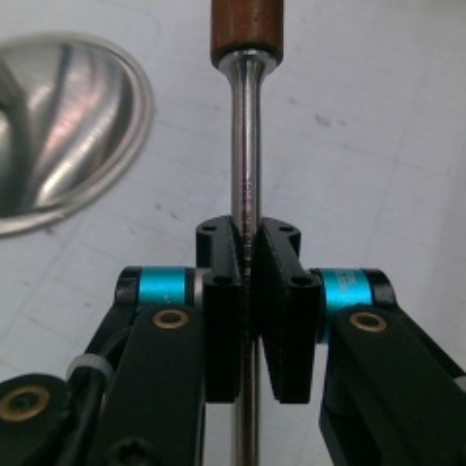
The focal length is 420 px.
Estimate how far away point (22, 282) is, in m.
0.189
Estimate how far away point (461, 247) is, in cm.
17.9
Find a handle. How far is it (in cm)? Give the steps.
Position in the image: (247, 20)
Opposite edges: (212, 33), (282, 33)
Apparent span = 282 - 212 = 70 px
True span: about 1.9 cm
Depth = focal length * true span / apparent span = 420 * 1.9 / 70 = 11.4 cm
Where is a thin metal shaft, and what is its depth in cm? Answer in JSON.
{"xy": [247, 65], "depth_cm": 11.5}
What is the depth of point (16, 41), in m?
0.266
